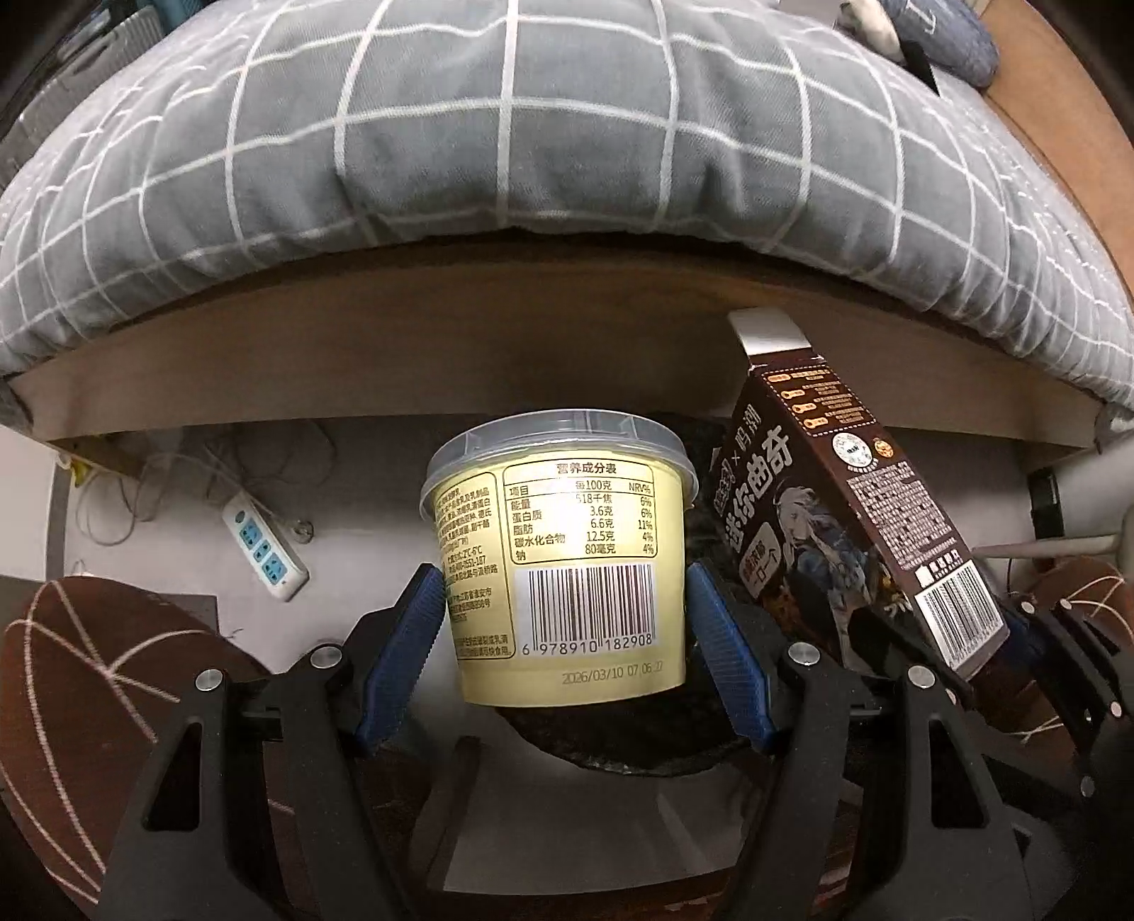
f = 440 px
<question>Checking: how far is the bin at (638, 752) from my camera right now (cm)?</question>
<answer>I'd say 27.5 centimeters.</answer>
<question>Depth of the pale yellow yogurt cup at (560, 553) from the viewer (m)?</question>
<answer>Roughly 0.097 meters.</answer>
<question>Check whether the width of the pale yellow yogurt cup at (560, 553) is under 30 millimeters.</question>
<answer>No.</answer>
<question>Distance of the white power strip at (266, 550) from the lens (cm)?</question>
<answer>Roughly 49.1 centimeters from the viewpoint.</answer>
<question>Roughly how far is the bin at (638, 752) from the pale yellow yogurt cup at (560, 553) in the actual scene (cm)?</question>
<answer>The distance is about 27.1 centimeters.</answer>
